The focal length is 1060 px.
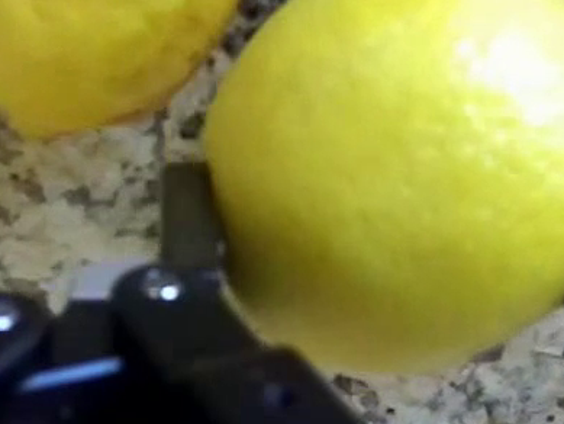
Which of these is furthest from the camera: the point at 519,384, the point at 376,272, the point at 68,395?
the point at 519,384

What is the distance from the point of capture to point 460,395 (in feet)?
1.028

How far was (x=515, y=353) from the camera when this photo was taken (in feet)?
1.012

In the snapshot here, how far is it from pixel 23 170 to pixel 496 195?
0.494 feet

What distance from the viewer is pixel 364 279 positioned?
0.141 m

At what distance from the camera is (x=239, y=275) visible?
0.155 m

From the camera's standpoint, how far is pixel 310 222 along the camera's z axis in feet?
0.462

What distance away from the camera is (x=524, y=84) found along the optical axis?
0.136 m

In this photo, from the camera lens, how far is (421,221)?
13.6 centimetres

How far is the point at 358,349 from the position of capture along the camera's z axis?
152 millimetres

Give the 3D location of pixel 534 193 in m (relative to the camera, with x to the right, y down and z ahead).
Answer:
(0.032, -0.002, 0.137)

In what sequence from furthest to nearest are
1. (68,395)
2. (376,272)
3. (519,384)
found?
1. (519,384)
2. (376,272)
3. (68,395)

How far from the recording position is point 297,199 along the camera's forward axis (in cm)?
14.1

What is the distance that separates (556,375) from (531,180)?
19.1 cm

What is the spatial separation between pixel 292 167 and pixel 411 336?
2.9 cm

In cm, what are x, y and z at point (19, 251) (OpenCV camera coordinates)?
(-6.7, 1.0, 26.7)

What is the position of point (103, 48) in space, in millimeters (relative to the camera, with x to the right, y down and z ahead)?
(-31, -28, 181)

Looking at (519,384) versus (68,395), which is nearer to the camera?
(68,395)

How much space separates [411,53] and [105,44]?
0.215 feet

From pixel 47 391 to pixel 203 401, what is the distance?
24mm

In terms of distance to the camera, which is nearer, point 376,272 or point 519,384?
point 376,272

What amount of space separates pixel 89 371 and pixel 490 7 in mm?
69
